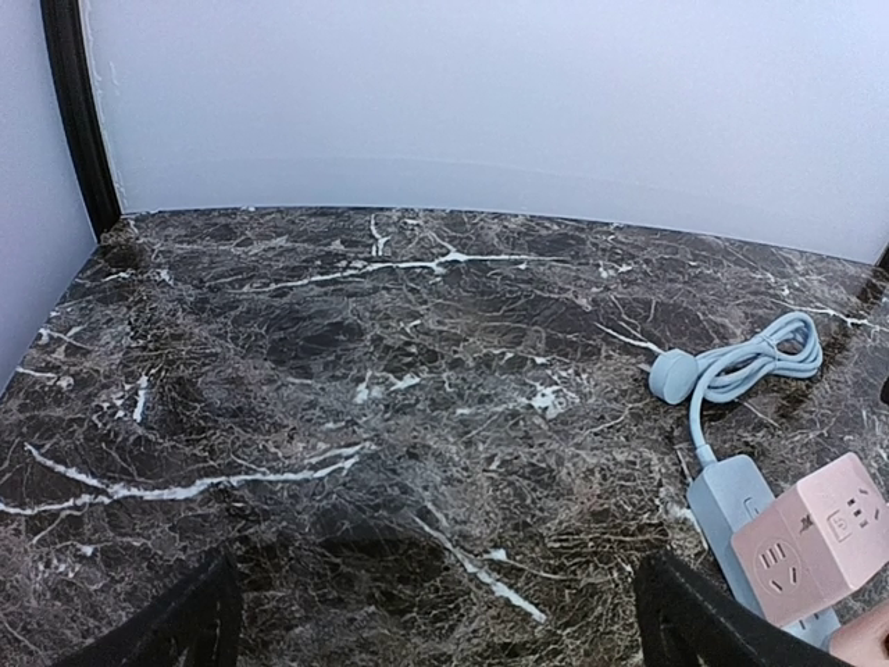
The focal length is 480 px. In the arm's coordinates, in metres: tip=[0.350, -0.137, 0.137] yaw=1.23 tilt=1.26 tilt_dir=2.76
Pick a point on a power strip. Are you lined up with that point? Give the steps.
Power strip: at (723, 493)
Going straight down, the gripper lands: below the picture
Gap right in the picture ~ 0.169 m
Gap up in the picture ~ 0.073 m
Picture right, in the arm's axes = (cos(yaw), sin(yaw)) = (cos(1.23), sin(1.23)) = (0.334, 0.942)
Picture up, in the arm's axes = (-sin(yaw), cos(yaw)) = (-0.942, 0.334)
Move = gap right * picture right + gap up * picture up = 0.169 * (0.334, 0.942) + 0.073 * (-0.942, 0.334) = (-0.012, 0.184) m
Goal = tip + move = (0.350, -0.137) + (-0.012, 0.184) = (0.338, 0.047) m
Distance to move = sqrt((-0.012)**2 + 0.184**2) = 0.184 m
Lined up (within 0.02 m)? 0.184 >= 0.02, so no
